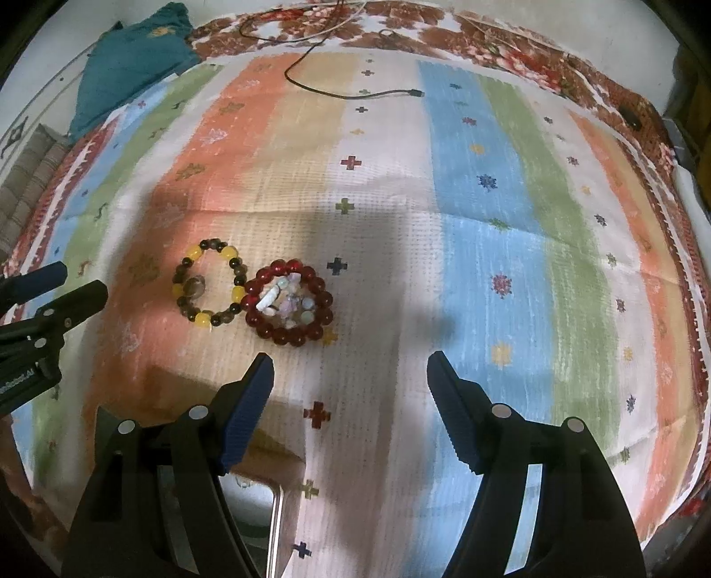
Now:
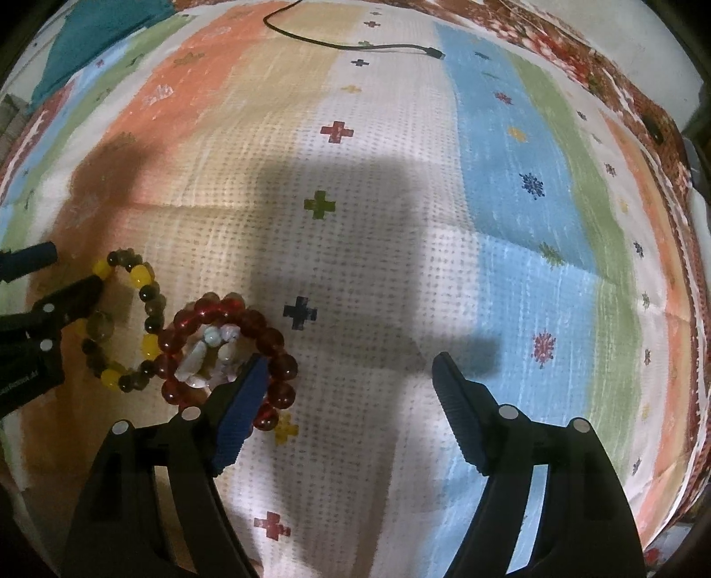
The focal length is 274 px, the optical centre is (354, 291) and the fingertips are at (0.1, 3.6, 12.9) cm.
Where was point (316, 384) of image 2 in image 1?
[349, 305]
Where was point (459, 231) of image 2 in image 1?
[428, 213]
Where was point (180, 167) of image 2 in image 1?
[248, 188]
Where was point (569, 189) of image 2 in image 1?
[522, 182]
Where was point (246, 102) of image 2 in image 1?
[287, 143]
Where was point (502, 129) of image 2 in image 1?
[465, 147]
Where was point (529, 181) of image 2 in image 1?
[484, 179]
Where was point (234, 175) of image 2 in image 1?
[290, 192]
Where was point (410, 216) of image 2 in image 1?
[398, 208]
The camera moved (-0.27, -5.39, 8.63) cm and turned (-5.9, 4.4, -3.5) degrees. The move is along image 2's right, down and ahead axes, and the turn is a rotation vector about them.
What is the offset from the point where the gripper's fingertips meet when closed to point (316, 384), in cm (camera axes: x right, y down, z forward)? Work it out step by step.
In image 1: (349, 305)
Lens distortion: small
With the camera's turn undone = (349, 305) rotated by (5.9, -4.4, 3.5) degrees = (328, 276)
Disparity in y = 276 − 384 = -108 px
Pixels from centre = 276 − 291 = -15 px
Depth = (focal length × move down − pixels from centre × move ahead) / disparity = (274 × (-5.39) − (-15) × 8.63) / (-108) = (-1476.86 − (-129.45)) / (-108) = -1347.41 / (-108) = 12.5 cm
Right of the camera ≈ -1.8 cm
Down from the camera ≈ 4.5 cm
From the fingertips = (right, down, depth) − fingertips = (-1.8, 4.5, 12.5) − (0.1, 3.6, 12.9) = (-1.9, 0.9, -0.4) cm
Between the fingers? yes
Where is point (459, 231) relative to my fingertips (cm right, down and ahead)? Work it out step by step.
In image 1: (428, 213)
Lens distortion: small
With the camera's turn undone = (428, 213) rotated by (5.9, -4.4, 3.5) degrees = (413, 187)
Disparity in x = 413 − 459 = -46 px
Pixels from centre = 413 − 354 = 59 px
Depth = (focal length × move right − pixels from centre × move ahead) / disparity = (274 × (-0.27) − 59 × 8.63) / (-46) = (-73.98 − 509.17) / (-46) = -583.15 / (-46) = 12.7 cm
Right of the camera ≈ 5.2 cm
Down from the camera ≈ -2.9 cm
From the fingertips = (right, down, depth) − fingertips = (5.2, -2.9, 12.7) − (0.1, 3.6, 12.9) = (5.1, -6.5, -0.2) cm
Between the fingers? no
